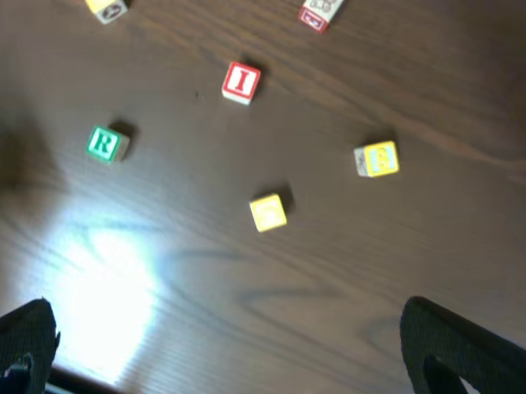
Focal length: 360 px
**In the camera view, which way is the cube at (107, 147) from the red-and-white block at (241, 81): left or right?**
Left

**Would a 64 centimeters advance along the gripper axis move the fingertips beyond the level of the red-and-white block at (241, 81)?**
Yes

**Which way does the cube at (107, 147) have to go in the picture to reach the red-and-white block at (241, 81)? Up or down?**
Up

